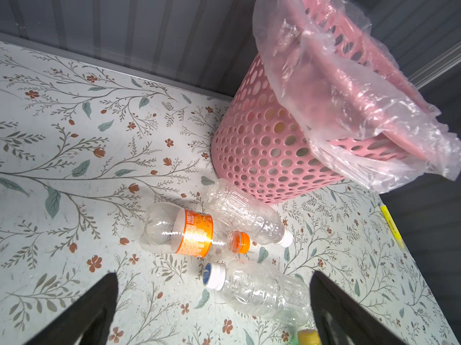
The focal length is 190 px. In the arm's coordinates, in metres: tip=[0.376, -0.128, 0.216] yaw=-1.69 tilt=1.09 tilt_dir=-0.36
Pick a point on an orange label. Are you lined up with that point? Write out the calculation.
Orange label: at (198, 224)
Where the gripper would land, going straight down: (145, 298)
Error right in the image ≈ 0.046 m
Error up in the image ≈ 0.078 m
Image right, in the arm's axes = (cos(yaw), sin(yaw)) = (cos(-1.69), sin(-1.69)) = (-0.119, -0.993)
Image up, in the arm's axes = (-sin(yaw), cos(yaw)) = (0.993, -0.119)
Move = error right × image right + error up × image up = 0.046 × (-0.119, -0.993) + 0.078 × (0.993, -0.119) = (0.072, -0.055) m
Goal = tip + move = (0.376, -0.128) + (0.072, -0.055) = (0.448, -0.183) m
Distance to move = √(0.072² + (-0.055)²) = 0.091 m
Lined up (within 0.02 m)? 0.091 ≥ 0.02, so no
